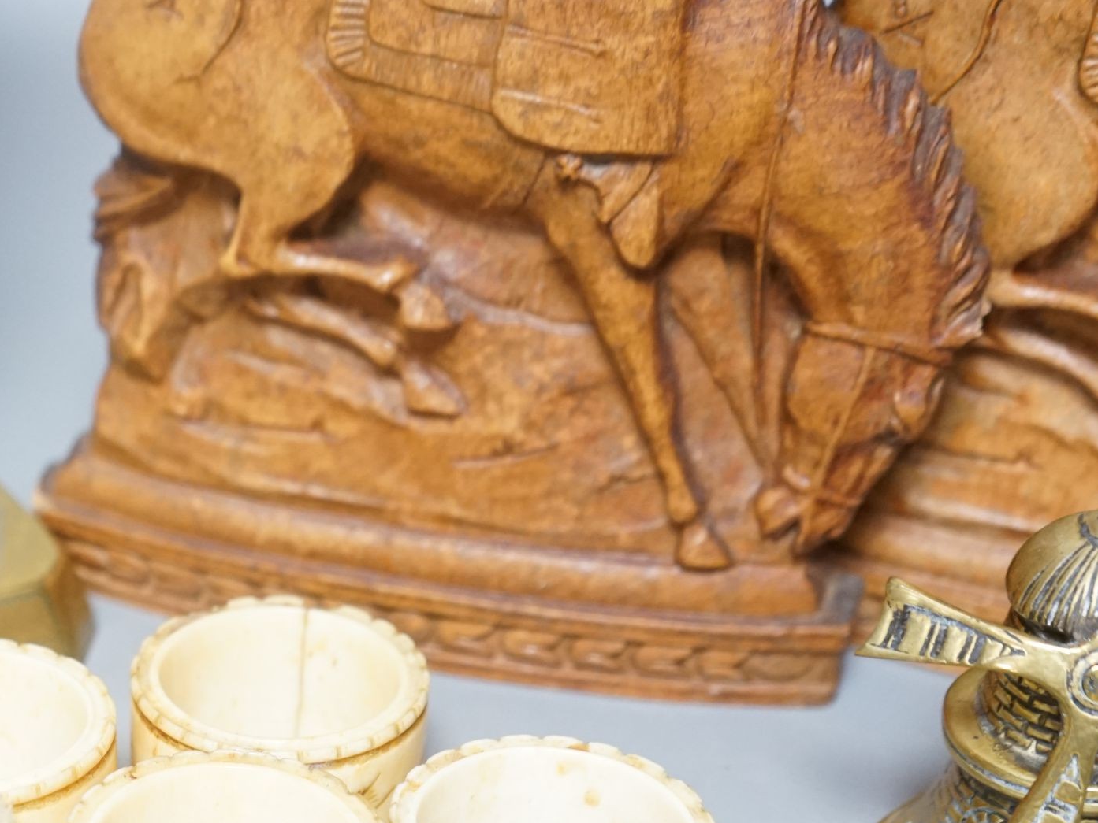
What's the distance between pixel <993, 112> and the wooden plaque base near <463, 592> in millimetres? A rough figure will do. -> roughly 110 mm
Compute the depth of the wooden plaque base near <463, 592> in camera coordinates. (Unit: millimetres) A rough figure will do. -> roughly 526 mm
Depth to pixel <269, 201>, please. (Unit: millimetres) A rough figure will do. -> roughly 505 mm
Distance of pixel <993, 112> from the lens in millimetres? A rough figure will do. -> roughly 484 mm
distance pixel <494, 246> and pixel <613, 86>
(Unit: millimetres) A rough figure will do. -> roughly 37 mm
